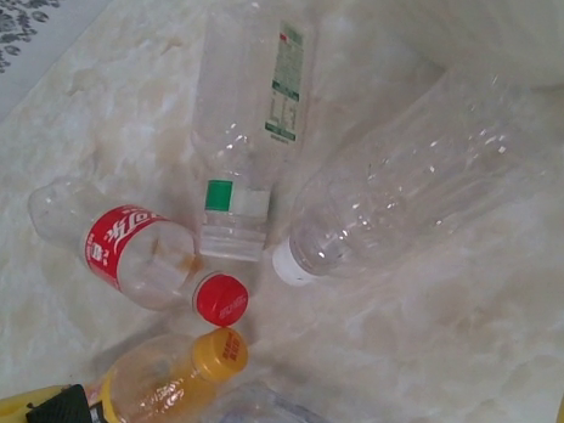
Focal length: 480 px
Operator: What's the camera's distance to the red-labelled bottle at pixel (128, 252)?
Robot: Approximately 325 mm
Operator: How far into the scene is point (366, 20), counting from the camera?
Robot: Approximately 306 mm
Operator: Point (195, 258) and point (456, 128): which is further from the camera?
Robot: Point (195, 258)
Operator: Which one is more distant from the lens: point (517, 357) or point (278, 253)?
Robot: Point (278, 253)
